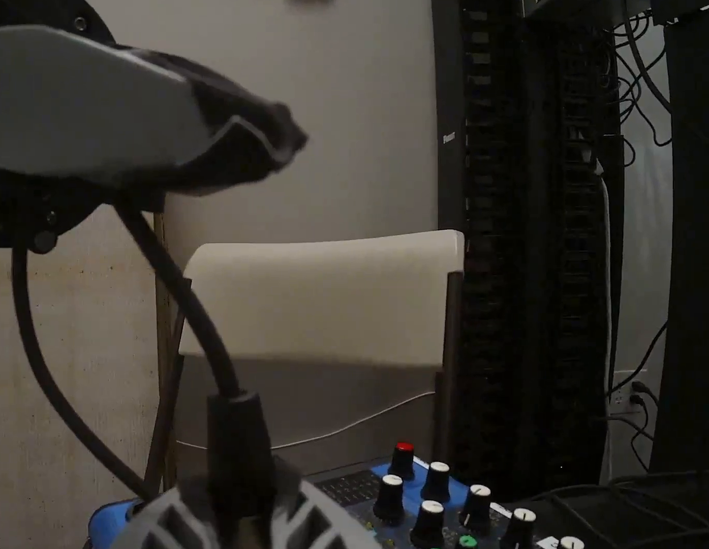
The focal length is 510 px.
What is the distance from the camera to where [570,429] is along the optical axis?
1111 millimetres

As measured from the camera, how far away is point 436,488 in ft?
0.82

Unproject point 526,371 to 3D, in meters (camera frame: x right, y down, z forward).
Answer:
(0.357, 0.192, 1.070)

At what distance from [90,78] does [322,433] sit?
113.3 centimetres

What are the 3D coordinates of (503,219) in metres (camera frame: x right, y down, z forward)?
(0.297, -0.111, 1.070)

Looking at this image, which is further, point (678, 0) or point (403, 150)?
point (403, 150)

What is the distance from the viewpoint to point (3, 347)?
0.81 m

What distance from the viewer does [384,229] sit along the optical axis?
114.2 cm

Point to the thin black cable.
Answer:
(182, 302)

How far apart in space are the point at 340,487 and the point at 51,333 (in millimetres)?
805

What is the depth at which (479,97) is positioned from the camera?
41.14 inches

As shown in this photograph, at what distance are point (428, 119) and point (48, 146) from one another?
113.8 centimetres

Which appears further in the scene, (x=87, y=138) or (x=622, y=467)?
(x=622, y=467)

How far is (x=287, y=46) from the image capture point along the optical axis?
3.546 ft

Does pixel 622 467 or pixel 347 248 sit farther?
pixel 622 467

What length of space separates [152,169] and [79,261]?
0.92 m

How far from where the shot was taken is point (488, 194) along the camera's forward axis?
106.1 cm

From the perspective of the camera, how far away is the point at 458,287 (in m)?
0.76
